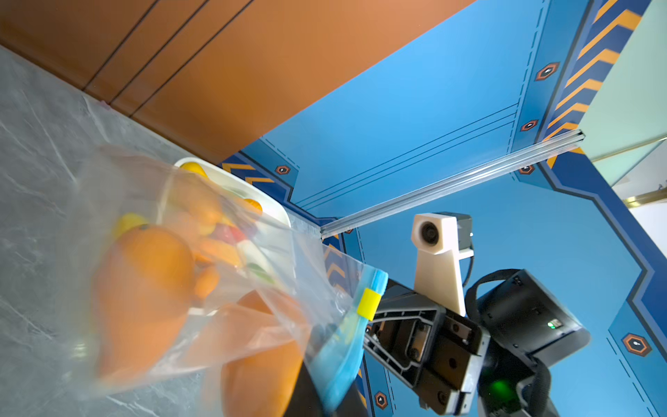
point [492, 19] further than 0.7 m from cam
Nope

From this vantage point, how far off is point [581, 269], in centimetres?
The camera is 65.6 cm from point [581, 269].

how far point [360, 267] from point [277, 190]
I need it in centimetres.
74.4 cm or so.

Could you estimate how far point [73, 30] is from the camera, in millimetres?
Roughly 346 mm.

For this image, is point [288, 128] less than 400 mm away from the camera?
Nope

